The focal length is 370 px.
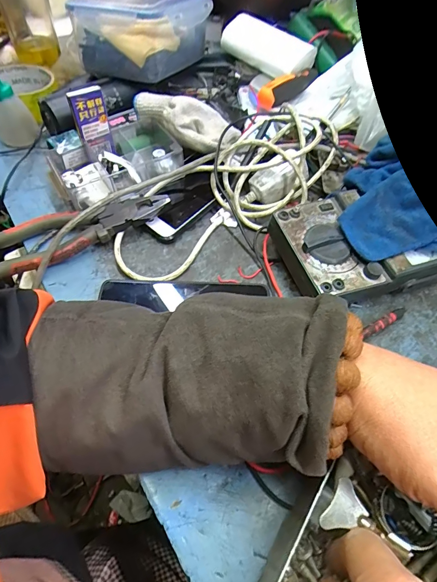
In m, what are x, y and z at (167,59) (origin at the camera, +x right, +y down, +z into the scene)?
(-0.067, -0.303, 0.478)

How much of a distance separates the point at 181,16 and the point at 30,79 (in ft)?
0.730

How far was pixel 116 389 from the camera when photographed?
0.722 ft

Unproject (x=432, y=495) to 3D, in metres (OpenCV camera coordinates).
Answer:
(0.102, 0.097, 0.174)

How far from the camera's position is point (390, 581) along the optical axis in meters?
0.162

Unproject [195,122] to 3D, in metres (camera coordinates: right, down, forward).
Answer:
(-0.027, -0.194, 0.421)

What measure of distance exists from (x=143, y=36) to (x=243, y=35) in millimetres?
189

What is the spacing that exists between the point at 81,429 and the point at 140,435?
35 millimetres

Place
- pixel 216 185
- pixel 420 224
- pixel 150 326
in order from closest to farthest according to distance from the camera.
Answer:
pixel 150 326 → pixel 420 224 → pixel 216 185

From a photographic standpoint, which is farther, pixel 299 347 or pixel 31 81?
pixel 31 81

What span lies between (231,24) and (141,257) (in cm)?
41.2

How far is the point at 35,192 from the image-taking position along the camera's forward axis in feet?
1.400

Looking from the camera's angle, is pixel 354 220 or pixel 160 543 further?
pixel 160 543

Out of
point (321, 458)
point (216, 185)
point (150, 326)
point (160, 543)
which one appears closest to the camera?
point (321, 458)

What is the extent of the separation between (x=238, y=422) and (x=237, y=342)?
0.044 meters

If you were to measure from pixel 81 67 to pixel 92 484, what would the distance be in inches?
37.24

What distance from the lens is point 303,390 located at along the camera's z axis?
0.607ft

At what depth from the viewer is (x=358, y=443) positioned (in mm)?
199

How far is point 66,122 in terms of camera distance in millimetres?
448

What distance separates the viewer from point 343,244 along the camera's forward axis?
353mm

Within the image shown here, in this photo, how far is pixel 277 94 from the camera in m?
0.503

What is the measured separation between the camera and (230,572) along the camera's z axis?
24.3cm

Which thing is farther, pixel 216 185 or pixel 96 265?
pixel 216 185
